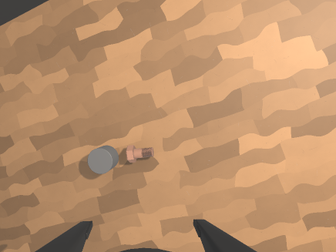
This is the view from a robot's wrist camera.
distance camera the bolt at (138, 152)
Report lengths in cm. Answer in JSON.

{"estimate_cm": 44.7}

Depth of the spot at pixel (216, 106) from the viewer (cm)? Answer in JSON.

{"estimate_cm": 45.6}

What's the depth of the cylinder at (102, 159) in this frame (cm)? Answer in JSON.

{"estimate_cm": 43.4}

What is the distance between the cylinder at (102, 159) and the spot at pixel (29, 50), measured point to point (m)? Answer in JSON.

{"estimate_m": 0.291}

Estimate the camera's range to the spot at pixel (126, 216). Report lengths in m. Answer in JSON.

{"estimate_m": 0.481}

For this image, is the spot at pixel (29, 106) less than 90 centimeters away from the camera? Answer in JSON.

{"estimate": true}

